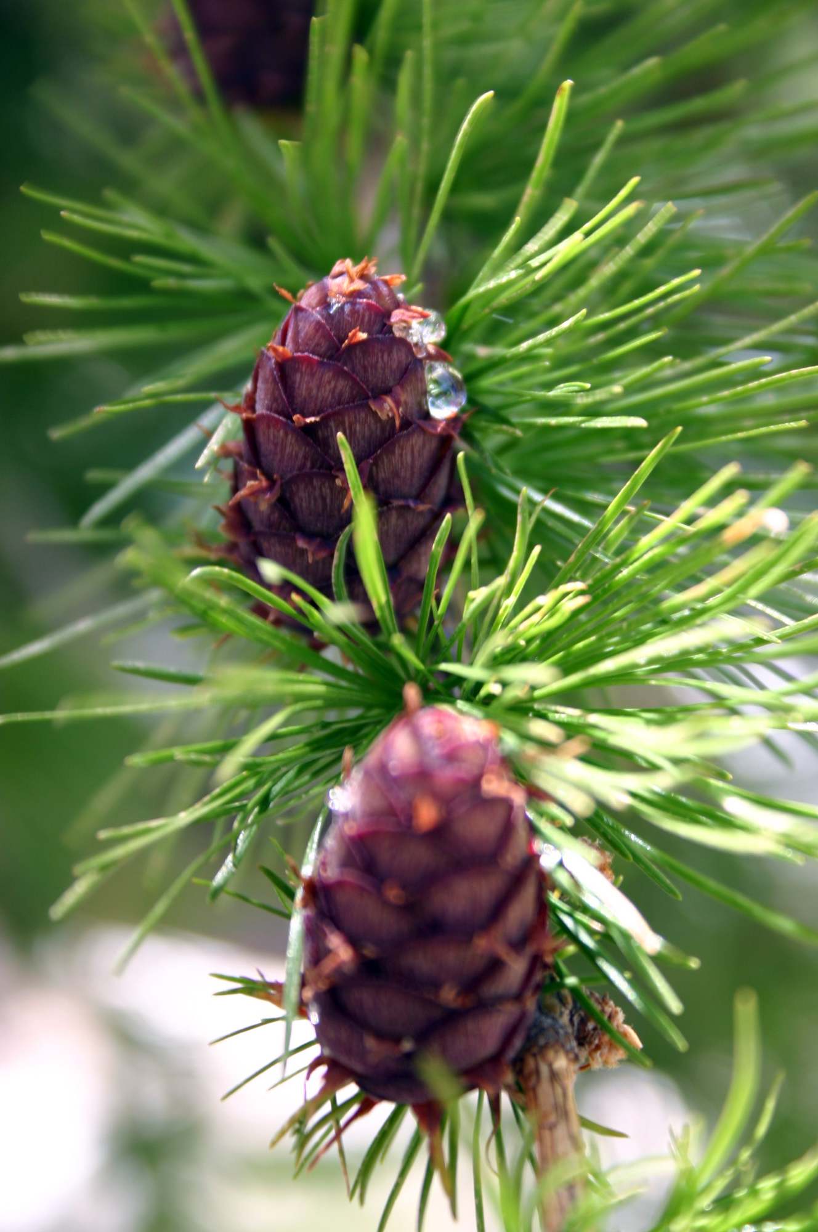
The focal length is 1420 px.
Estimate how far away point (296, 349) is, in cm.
13.4
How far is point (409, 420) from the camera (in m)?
0.133
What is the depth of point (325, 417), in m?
0.131
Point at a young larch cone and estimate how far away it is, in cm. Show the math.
Pixel: (426, 914)
Edges: (411, 1102), (441, 711)
Span in the image = √((441 − 411)² + (1102 − 711)²) = 392 px
Real span ≈ 3.0 cm
Distance from the camera = focal length × real span ÷ span in the image = 1420 × 3.0 ÷ 392 = 10.9 cm
